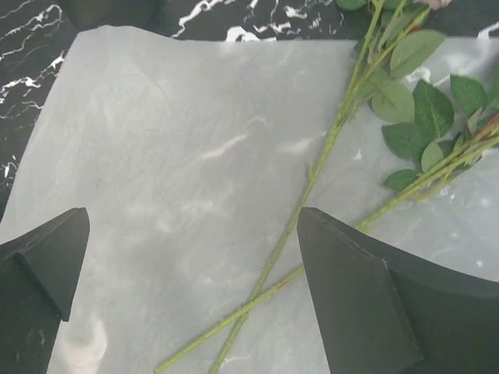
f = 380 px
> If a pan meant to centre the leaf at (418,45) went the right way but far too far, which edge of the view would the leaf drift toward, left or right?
left
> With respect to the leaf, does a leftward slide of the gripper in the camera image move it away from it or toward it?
away from it
